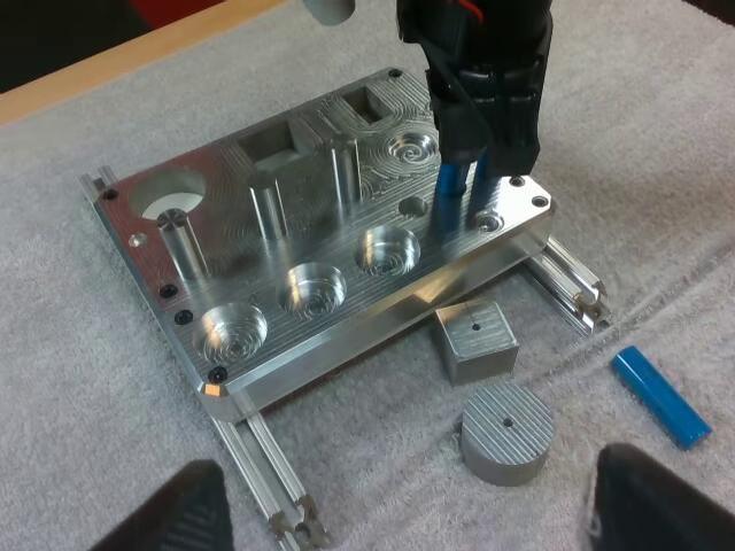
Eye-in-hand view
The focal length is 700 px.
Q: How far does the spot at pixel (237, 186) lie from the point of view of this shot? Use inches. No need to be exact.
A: 18 in.
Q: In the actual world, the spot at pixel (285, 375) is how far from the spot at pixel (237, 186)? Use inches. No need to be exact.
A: 6 in.
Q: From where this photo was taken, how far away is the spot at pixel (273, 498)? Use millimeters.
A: 367 mm.
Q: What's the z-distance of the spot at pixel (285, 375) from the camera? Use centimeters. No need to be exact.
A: 39 cm.
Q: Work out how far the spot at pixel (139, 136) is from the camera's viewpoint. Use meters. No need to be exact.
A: 0.58 m.
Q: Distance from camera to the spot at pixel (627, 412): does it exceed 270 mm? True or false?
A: True.
